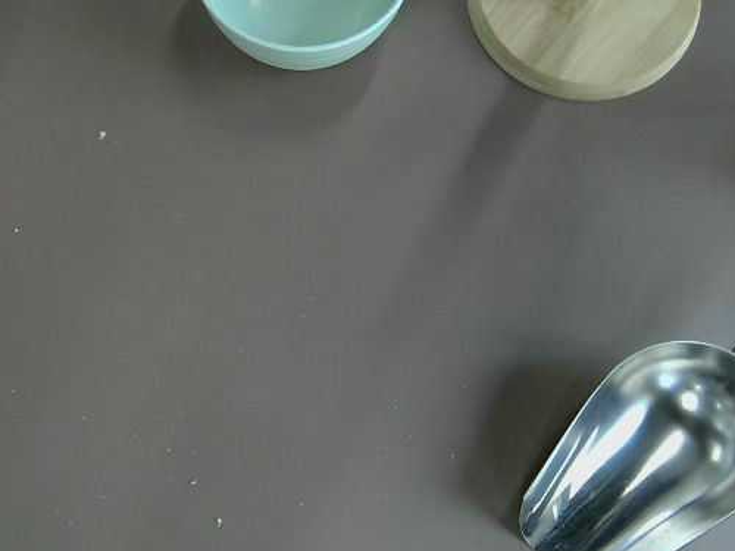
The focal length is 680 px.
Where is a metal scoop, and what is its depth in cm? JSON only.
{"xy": [657, 459], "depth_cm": 37.7}
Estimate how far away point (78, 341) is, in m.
0.417
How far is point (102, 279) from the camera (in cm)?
42.3
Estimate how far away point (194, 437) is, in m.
0.406
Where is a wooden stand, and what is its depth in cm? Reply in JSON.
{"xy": [576, 50], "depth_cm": 43.1}
